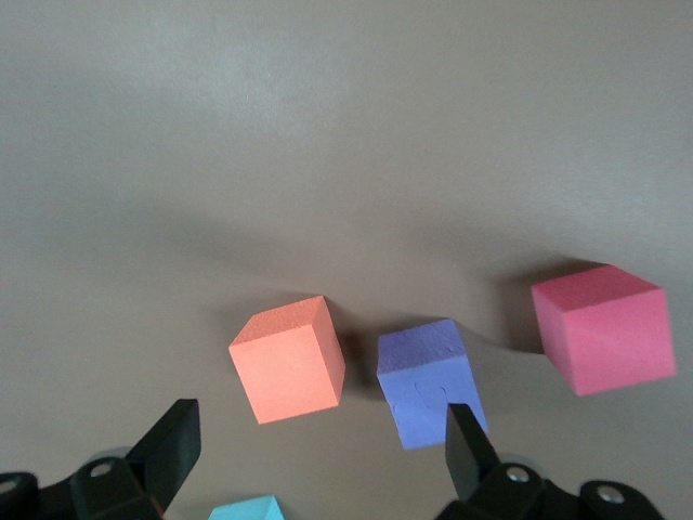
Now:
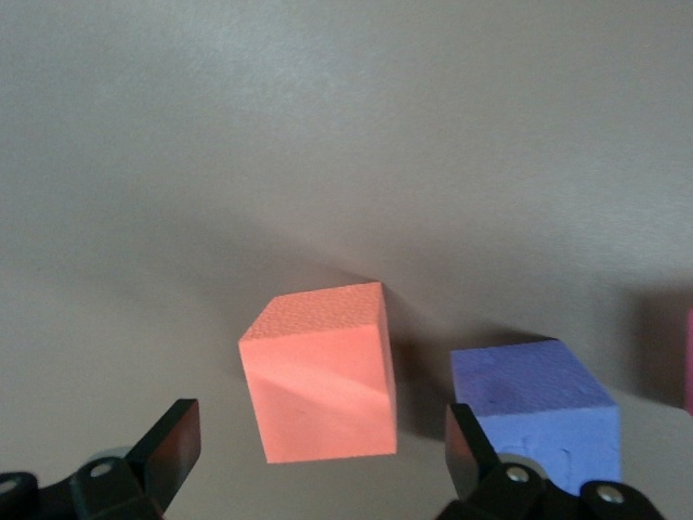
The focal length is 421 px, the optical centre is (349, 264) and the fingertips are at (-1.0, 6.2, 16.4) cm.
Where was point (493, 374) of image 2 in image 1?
[401, 347]
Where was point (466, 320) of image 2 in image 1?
[386, 313]
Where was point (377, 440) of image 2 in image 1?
[324, 399]
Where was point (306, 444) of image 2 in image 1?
[281, 408]
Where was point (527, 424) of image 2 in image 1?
[415, 374]
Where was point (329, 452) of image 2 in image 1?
[296, 411]
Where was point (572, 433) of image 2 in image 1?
[444, 376]
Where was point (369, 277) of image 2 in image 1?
[315, 293]
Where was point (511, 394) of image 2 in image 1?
[407, 358]
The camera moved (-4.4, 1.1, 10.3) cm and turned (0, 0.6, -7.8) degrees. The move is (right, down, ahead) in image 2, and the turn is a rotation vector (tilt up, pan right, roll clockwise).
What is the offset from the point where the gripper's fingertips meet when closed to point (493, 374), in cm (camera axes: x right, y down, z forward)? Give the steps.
Same point in image 1: (401, 347)
Lens distortion: small
Corrected for the turn = (401, 347) rotated by (0, -0.6, 7.8) degrees = (385, 353)
Disparity in x = 385 - 493 = -108 px
Pixels from centre = 385 - 349 = 36 px
Depth = (focal length × move right - pixels from centre × move ahead) / disparity = (421 × (-4.4) - 36 × 10.3) / (-108) = (-1852.4 - 370.8) / (-108) = -2223.2 / (-108) = 20.6 cm
Right of the camera = (x - centre x) × depth / focal length = (493 - 349) × 20.6 / 421 = 7.0 cm
Down from the camera = (y - centre y) × depth / focal length = (374 - 264) × 20.6 / 421 = 5.4 cm
From the fingertips = (right, down, depth) - fingertips = (7.0, 5.4, 20.6) - (-1.0, 6.2, 16.4) = (8.0, -0.8, 4.2) cm
If I closed now, would that point be between the fingertips? no
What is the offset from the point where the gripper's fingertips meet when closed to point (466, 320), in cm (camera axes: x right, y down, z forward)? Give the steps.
Same point in image 1: (386, 313)
Lens distortion: small
Corrected for the turn = (386, 313) rotated by (0, -0.6, 7.8) degrees = (375, 317)
Disparity in x = 375 - 466 = -91 px
Pixels from centre = 375 - 349 = 26 px
Depth = (focal length × move right - pixels from centre × move ahead) / disparity = (421 × (-4.4) - 26 × 10.3) / (-91) = (-1852.4 - 267.8) / (-91) = -2120.2 / (-91) = 23.3 cm
Right of the camera = (x - centre x) × depth / focal length = (466 - 349) × 23.3 / 421 = 6.5 cm
Down from the camera = (y - centre y) × depth / focal length = (320 - 264) × 23.3 / 421 = 3.1 cm
From the fingertips = (right, down, depth) - fingertips = (6.5, 3.1, 23.3) - (-1.0, 6.2, 16.4) = (7.5, -3.1, 6.9) cm
If I closed now, would that point be between the fingertips? no
